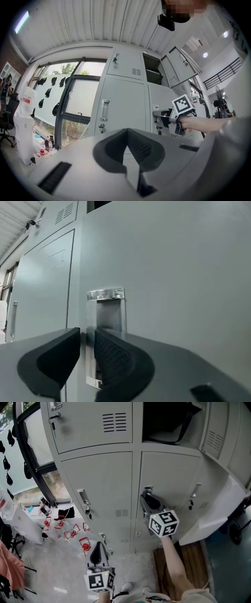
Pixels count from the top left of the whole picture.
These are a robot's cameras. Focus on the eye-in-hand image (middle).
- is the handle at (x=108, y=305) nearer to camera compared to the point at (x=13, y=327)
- Yep
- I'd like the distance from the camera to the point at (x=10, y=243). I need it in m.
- 1.109 m
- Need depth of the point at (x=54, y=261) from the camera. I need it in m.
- 0.157 m
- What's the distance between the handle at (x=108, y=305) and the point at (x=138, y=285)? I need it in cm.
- 4.4 cm
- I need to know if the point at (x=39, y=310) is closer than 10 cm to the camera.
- Nope
